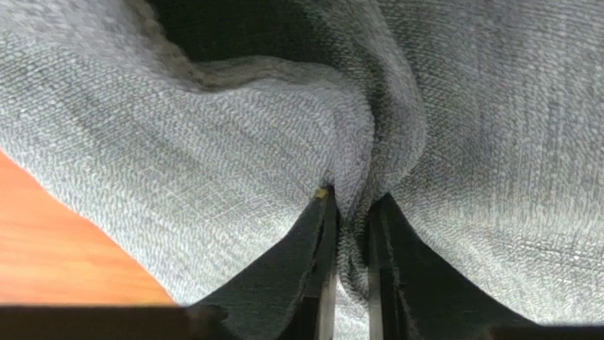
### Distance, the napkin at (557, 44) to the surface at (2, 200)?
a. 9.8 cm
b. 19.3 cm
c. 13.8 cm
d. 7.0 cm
b

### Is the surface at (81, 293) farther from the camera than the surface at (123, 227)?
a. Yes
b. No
a

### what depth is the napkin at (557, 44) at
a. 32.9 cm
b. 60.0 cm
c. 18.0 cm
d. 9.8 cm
d

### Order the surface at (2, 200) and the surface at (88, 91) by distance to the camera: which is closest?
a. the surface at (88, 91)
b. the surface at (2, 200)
a

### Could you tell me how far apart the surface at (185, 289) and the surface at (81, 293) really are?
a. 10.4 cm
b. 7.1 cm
a

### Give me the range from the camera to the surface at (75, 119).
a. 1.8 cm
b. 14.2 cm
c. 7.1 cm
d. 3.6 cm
b

